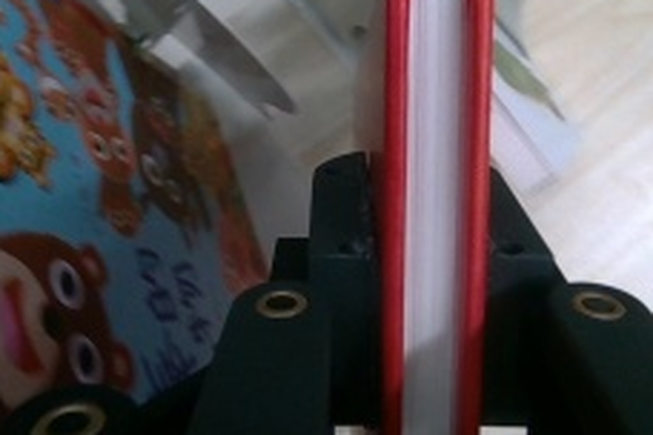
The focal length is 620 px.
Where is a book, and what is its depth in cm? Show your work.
Pixel: (428, 58)
Endpoints: (379, 225), (488, 228)
Size in the image = √((488 − 379)² + (228 − 225)²) = 109 px
Real size ≈ 1.4 cm
Distance = focal length × real size / size in the image = 620 × 1.4 / 109 = 8.0 cm
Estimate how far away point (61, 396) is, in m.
0.061
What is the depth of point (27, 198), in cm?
14.2
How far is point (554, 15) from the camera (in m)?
0.364
